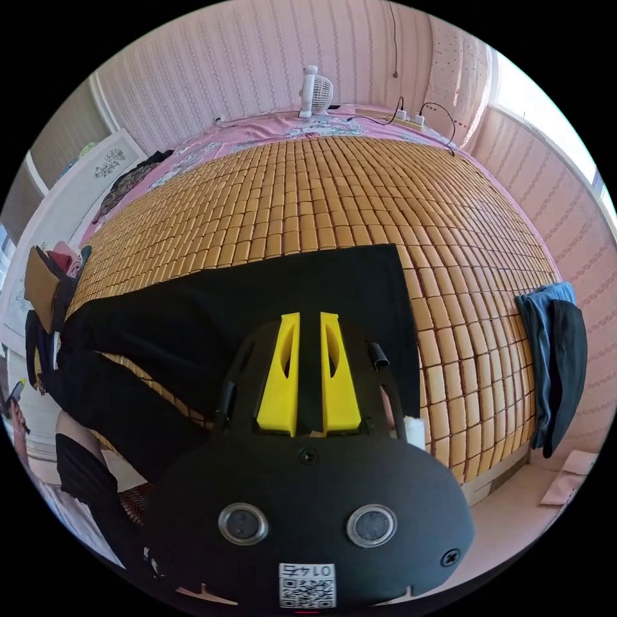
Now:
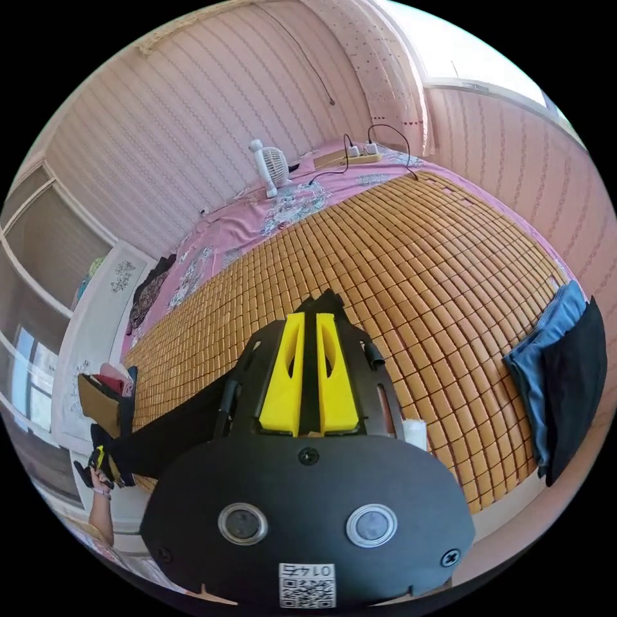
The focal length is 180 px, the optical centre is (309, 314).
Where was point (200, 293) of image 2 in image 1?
[194, 171]
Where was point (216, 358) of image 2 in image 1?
[192, 220]
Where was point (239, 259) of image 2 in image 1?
[252, 148]
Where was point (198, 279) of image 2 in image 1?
[195, 163]
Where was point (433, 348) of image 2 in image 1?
[460, 254]
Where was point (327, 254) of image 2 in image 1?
[358, 159]
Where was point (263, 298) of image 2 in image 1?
[274, 173]
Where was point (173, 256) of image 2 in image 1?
[170, 151]
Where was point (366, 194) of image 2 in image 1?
[404, 143]
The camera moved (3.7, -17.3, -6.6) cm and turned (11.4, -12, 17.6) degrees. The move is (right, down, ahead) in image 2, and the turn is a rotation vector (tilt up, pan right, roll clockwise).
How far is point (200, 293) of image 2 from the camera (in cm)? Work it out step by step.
In image 1: (194, 171)
Lens distortion: too large to triangulate
Depth by eye ≈ 64.4 cm
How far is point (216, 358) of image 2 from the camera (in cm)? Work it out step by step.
In image 1: (192, 220)
Lens distortion: too large to triangulate
Depth by eye ≈ 43.7 cm
